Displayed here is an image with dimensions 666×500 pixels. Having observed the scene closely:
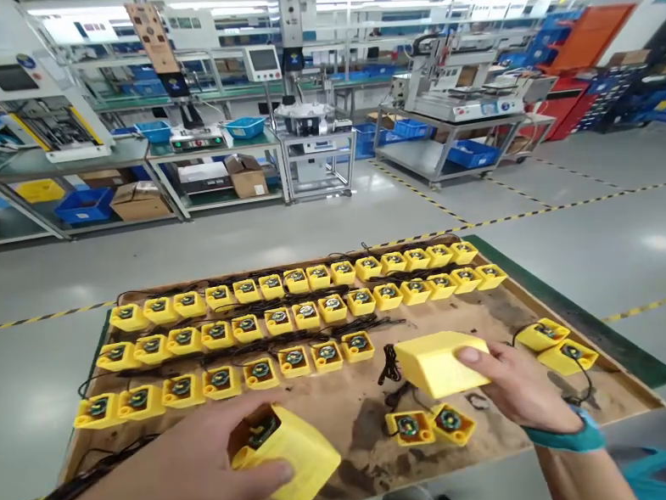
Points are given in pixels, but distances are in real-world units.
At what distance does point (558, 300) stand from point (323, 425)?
2.625ft

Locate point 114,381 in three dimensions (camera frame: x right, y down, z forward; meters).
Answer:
(-0.520, 0.412, 0.555)

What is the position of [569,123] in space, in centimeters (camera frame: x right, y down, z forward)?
(302.1, -210.5, 388.3)

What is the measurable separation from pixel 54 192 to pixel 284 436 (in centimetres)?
413.0

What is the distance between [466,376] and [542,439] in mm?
110

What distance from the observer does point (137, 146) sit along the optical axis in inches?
94.47

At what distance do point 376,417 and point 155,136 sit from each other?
304.4cm

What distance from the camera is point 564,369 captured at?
21.76 inches

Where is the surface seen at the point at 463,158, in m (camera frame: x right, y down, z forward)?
(1.375, -1.245, 3.080)

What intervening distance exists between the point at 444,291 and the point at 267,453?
647 mm

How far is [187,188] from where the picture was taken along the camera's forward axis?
2.692 m

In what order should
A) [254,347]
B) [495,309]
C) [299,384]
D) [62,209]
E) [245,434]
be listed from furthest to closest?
1. [62,209]
2. [495,309]
3. [254,347]
4. [299,384]
5. [245,434]

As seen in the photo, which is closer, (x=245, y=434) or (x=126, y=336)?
(x=245, y=434)

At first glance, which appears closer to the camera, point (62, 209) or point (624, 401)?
point (624, 401)

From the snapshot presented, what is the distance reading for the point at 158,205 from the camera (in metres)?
2.386

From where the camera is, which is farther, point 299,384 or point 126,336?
point 126,336

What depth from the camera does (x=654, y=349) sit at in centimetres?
123.9

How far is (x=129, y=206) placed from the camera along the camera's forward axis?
7.764 feet

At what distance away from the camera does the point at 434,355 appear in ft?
0.801

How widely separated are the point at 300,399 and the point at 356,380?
0.132m

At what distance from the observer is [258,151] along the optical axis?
112.55 inches

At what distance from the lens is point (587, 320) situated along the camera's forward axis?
0.765 metres

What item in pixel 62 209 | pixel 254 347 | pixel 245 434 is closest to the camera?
pixel 245 434
